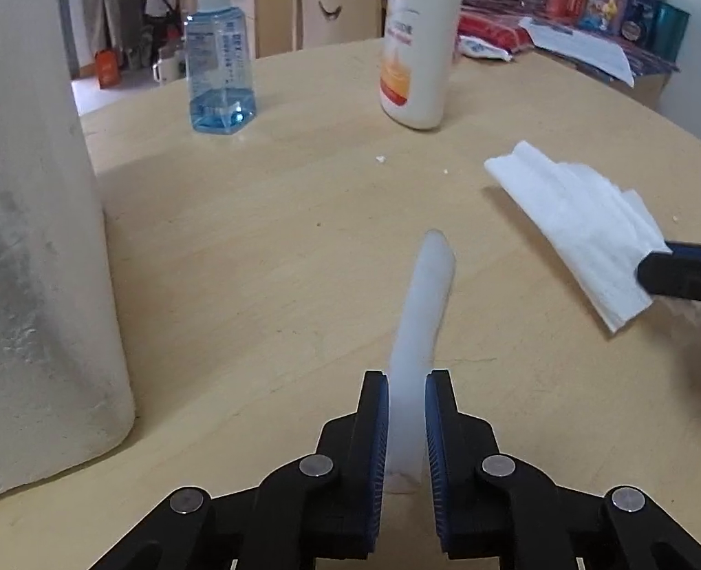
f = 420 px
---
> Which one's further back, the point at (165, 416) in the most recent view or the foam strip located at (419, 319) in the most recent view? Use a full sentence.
Between the point at (165, 416) in the most recent view and the foam strip located at (419, 319) in the most recent view, the greater distance from the camera belongs to the foam strip located at (419, 319) in the most recent view.
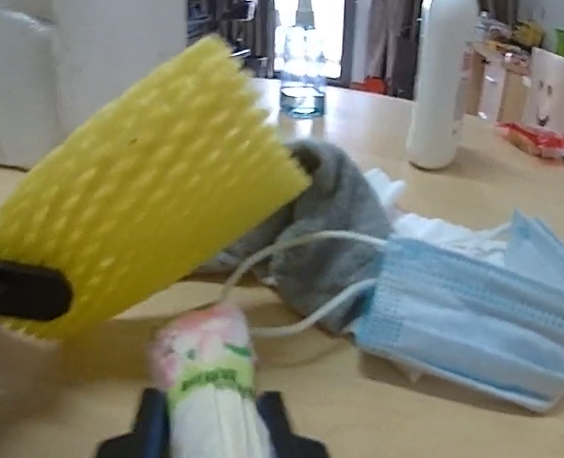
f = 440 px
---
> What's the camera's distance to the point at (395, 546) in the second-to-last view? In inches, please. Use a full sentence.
The point at (395, 546) in the second-to-last view lies at roughly 4.3 inches from the camera.
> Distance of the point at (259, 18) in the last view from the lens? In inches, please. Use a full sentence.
Looking through the camera, the point at (259, 18) in the last view is about 134.4 inches away.
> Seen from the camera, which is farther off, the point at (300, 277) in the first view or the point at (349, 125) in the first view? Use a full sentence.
Out of the point at (300, 277) in the first view and the point at (349, 125) in the first view, the one further from the camera is the point at (349, 125) in the first view.
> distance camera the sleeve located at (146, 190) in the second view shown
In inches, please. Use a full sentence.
The sleeve located at (146, 190) in the second view shown has a depth from the camera of 4.5 inches.
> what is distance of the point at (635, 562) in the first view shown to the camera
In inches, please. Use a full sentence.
The z-distance from the camera to the point at (635, 562) in the first view shown is 1.8 inches.
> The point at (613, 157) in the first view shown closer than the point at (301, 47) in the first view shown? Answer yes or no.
yes
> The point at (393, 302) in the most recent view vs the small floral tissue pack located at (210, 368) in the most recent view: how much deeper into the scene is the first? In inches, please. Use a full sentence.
Along the optical axis, the point at (393, 302) in the most recent view is offset behind the small floral tissue pack located at (210, 368) in the most recent view by 1.4 inches.
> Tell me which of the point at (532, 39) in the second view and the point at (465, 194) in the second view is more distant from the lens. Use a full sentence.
Between the point at (532, 39) in the second view and the point at (465, 194) in the second view, the object deeper in the scene is the point at (532, 39) in the second view.
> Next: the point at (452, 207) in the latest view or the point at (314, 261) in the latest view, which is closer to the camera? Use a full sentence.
Comparing how far the point at (452, 207) in the latest view and the point at (314, 261) in the latest view are from the camera, the nearer is the point at (314, 261) in the latest view.
